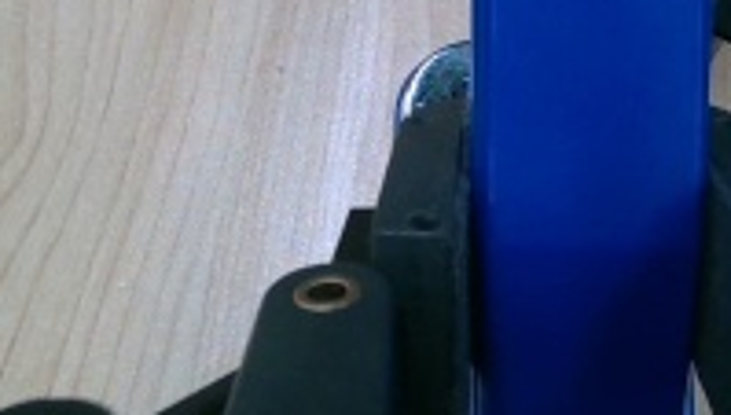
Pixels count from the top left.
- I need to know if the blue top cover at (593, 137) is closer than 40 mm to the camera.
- no
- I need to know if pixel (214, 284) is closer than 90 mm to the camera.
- no
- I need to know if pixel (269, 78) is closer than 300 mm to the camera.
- yes
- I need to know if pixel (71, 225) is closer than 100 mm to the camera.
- no
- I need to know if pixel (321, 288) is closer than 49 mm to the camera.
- no
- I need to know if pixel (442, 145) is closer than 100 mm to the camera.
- yes
